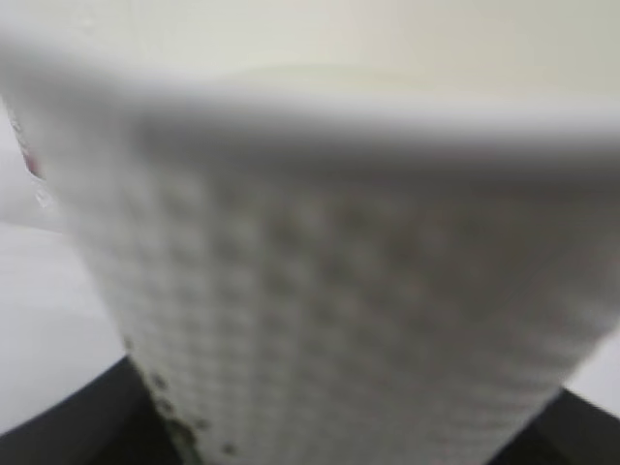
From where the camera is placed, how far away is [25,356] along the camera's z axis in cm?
21.0

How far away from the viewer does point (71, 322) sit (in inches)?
8.87

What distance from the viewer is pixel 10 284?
23.8cm

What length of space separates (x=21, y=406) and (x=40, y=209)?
12.7 cm

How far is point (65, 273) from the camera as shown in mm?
247

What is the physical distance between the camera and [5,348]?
0.693 feet

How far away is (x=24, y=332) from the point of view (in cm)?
21.9

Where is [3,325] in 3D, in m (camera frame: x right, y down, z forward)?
(-0.140, 0.050, 0.220)

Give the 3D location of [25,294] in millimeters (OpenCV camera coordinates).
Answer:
(-139, 38, 235)

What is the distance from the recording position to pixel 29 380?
20.2 cm

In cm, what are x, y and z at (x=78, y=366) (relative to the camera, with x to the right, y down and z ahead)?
(-10.0, 6.5, 20.8)

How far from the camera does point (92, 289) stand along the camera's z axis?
241 mm

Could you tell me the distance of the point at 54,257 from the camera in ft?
0.84
